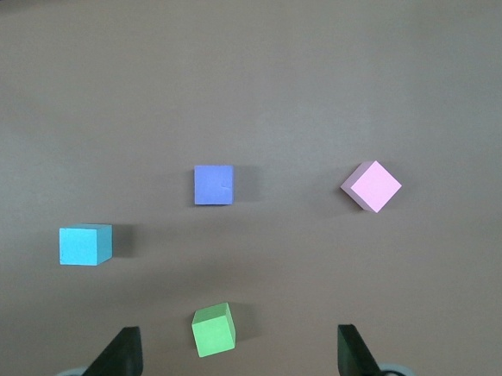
Which way and how far, horizontally and vertically, to line the fingers up with the pink block at 370,185 (cm)? Round it.

Right by 19 centimeters / up by 5 centimeters

How much more must the gripper move forward for its fingers to be level with the pink block at 370,185 (cm)? Round it.

Around 38 centimeters

How far to the side of the end effector does the green block at 213,328 lie (cm)? Round it.

Left by 6 centimeters

Distance from the jaw tips to the green block at 213,328 along the approach axis (cm)? Round it.

Around 35 centimeters

